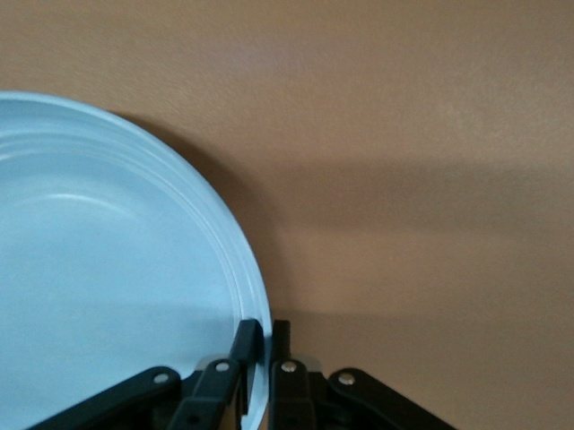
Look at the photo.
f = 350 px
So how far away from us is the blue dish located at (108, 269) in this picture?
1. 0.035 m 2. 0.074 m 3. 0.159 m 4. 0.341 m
3
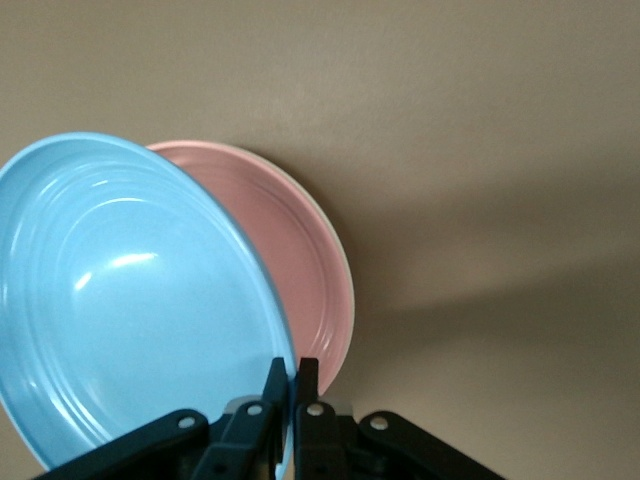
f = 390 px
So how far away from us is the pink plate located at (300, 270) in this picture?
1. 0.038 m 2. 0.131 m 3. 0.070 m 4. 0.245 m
4
